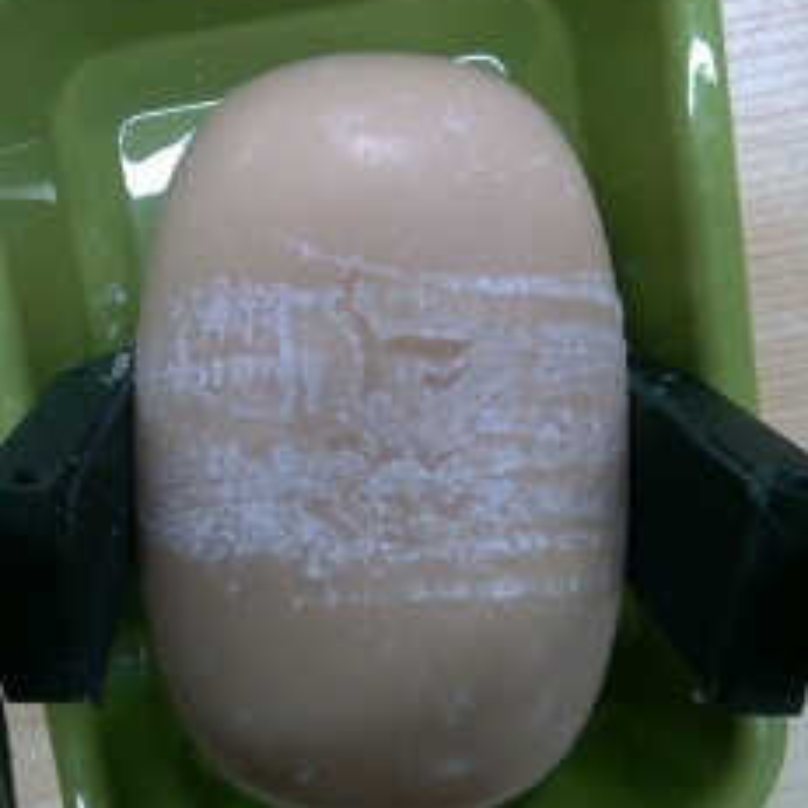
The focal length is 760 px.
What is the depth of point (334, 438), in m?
0.073
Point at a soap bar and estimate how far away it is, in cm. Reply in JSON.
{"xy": [383, 397], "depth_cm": 7.2}
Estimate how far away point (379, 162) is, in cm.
7.3
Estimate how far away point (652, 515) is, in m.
0.081
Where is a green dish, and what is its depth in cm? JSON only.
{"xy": [78, 71], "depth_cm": 10.7}
